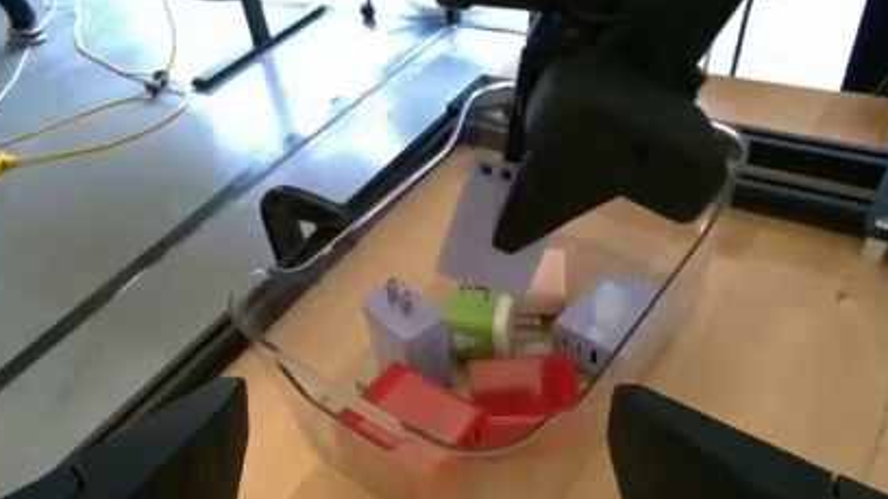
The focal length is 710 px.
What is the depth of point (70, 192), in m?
2.332
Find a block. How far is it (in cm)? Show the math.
Pixel: (408, 332)
Edge pixels: (373, 343), (445, 326)
Size in the image = √((445 − 373)² + (343 − 326)²) = 74 px
True size ≈ 4.2 cm
Distance from the camera = focal length × true size ÷ size in the image = 710 × 4.2 ÷ 74 = 40.3 cm
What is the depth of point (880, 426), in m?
0.349
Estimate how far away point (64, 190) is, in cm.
234.9
